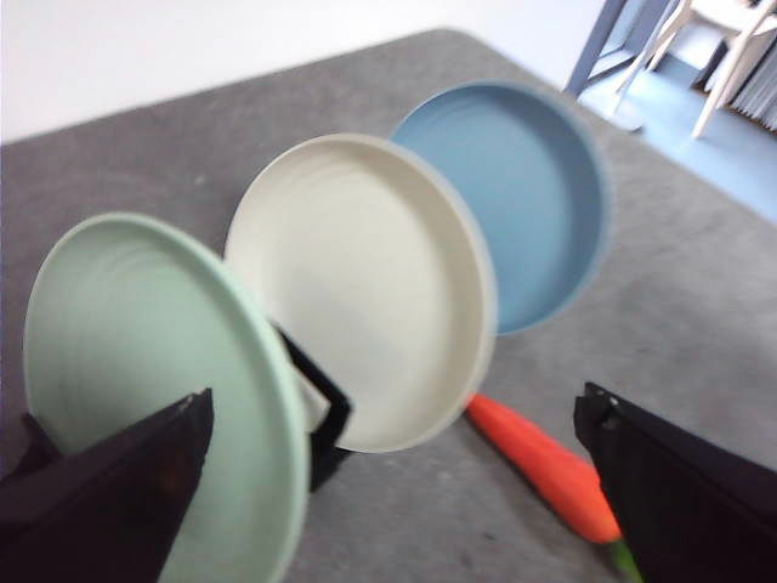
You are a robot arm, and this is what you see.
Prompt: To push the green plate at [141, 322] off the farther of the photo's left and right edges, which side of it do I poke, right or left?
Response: Left.

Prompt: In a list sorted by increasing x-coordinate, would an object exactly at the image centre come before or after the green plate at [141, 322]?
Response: After.

